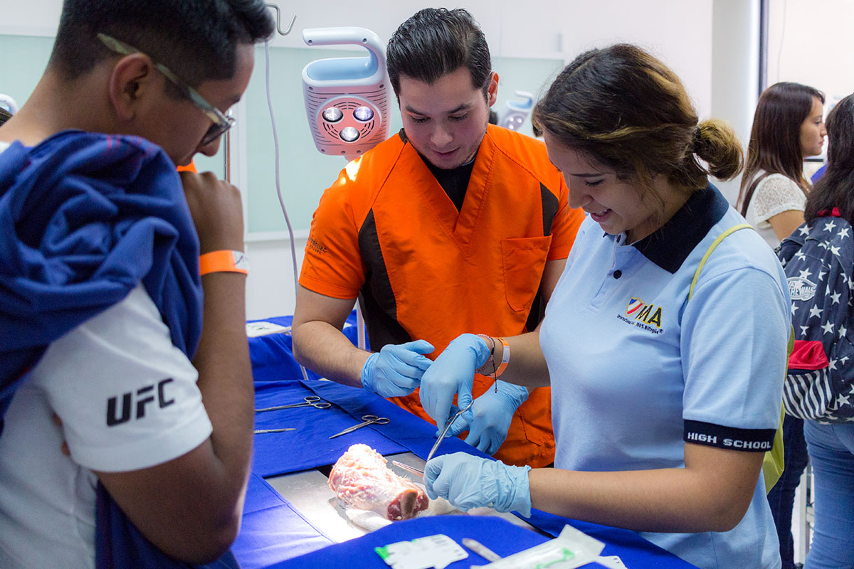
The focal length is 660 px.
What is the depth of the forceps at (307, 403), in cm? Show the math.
Edge pixels: (255, 409), (332, 404)
Real size ≈ 21.1 cm
Apparent size = √((332 − 255)² + (409 − 404)²) = 77 px
Depth = focal length × real size / apparent size = 660 × 21.1 / 77 = 180.9 cm
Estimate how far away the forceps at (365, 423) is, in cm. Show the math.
Edge pixels: (330, 436), (389, 420)
Real size ≈ 15.2 cm
Apparent size = √((389 − 330)² + (436 − 420)²) = 61 px
Depth = focal length × real size / apparent size = 660 × 15.2 / 61 = 164.5 cm
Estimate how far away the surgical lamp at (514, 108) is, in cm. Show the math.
Edge pixels: (525, 91), (509, 129)
Real size ≈ 25.4 cm
Apparent size = √((525 − 509)² + (129 − 91)²) = 41 px
Depth = focal length × real size / apparent size = 660 × 25.4 / 41 = 408.9 cm
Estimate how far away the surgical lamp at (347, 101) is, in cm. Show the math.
Edge pixels: (344, 26), (350, 160)
Real size ≈ 39.5 cm
Apparent size = √((350 − 344)² + (160 − 26)²) = 134 px
Depth = focal length × real size / apparent size = 660 × 39.5 / 134 = 194.6 cm
